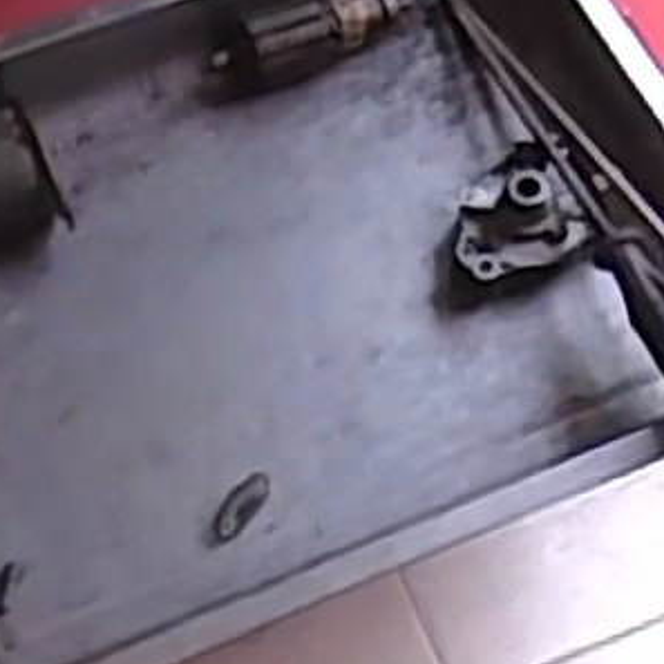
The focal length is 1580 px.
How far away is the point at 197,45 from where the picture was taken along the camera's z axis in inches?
28.57

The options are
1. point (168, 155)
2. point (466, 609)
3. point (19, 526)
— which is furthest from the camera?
point (466, 609)

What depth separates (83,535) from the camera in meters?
0.63

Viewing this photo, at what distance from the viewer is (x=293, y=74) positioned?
728mm

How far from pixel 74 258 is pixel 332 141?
0.432 ft

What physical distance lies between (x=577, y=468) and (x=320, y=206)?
0.579 feet

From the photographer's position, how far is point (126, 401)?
0.66 meters

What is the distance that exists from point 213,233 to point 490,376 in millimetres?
137

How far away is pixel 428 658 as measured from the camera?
80.5 centimetres

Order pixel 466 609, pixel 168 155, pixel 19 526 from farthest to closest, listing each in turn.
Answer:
pixel 466 609 → pixel 168 155 → pixel 19 526

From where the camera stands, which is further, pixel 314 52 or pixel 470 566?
pixel 470 566

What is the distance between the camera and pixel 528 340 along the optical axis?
26.55 inches

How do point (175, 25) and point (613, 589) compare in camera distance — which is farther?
point (613, 589)

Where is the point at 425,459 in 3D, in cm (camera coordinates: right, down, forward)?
(3.9, 5.3, 65.7)

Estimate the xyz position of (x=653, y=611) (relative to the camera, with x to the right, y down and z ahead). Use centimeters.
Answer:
(16.6, 14.5, 83.4)

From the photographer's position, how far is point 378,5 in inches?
28.62

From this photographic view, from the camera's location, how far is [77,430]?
2.133ft

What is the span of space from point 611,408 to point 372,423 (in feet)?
0.33

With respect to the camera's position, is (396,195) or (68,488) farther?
(396,195)

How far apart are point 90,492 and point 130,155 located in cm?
16.4

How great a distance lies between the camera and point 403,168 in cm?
72.1

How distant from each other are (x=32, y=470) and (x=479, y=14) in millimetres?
302

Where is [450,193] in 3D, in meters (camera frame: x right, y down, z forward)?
(0.053, -0.062, 0.712)
